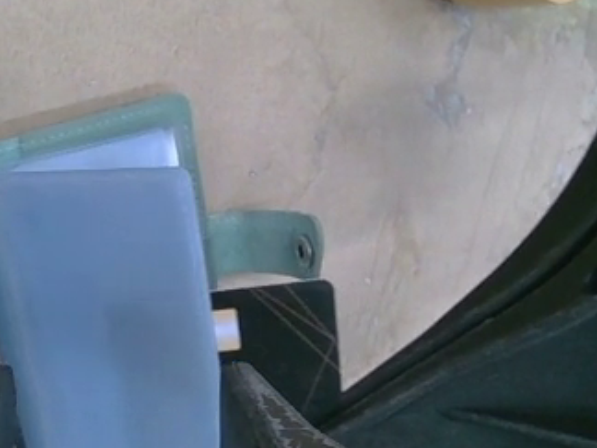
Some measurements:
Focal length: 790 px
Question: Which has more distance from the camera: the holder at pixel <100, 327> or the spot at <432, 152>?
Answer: the spot at <432, 152>

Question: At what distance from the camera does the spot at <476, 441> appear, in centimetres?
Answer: 19.6 cm

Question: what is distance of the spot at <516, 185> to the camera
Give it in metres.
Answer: 0.408 m

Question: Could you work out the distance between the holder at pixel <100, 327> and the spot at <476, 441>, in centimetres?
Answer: 9.3 cm

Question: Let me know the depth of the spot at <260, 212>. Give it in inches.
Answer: 10.2 in

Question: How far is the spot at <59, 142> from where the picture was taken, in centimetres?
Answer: 21.4 cm

